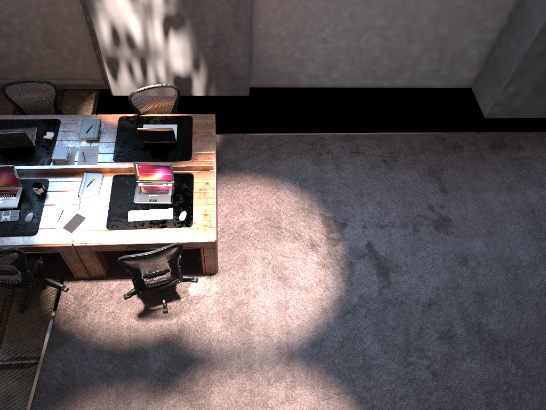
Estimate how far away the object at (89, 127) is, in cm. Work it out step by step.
Opposite edges: (75, 129), (103, 129)
Physical size ≈ 31.1 cm
Size in pixels = 103 - 75 = 28 px
Focal length ≈ 470 px
Distance = focal length * physical size / size in pixels = 470 * 31.1 / 28 = 522.0 cm
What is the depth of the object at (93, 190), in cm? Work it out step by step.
Opposite edges: (78, 192), (110, 192)
Physical size ≈ 33.2 cm
Size in pixels = 110 - 78 = 32 px
Distance = focal length * physical size / size in pixels = 470 * 33.2 / 32 = 487.6 cm
